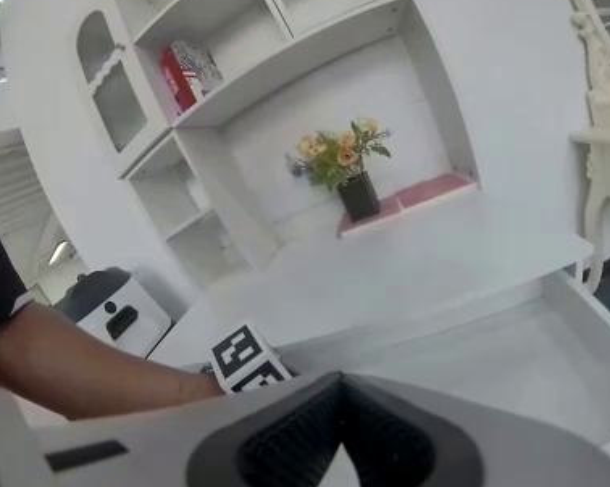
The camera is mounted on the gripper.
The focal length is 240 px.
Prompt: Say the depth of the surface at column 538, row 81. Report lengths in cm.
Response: 52.0 cm

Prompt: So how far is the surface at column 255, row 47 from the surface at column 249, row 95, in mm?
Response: 201 mm

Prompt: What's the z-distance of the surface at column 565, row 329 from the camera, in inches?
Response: 8.9 in

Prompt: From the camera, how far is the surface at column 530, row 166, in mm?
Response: 642 mm

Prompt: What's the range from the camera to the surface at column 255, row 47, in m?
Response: 0.719 m

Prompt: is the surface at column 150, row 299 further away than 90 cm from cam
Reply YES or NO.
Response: YES

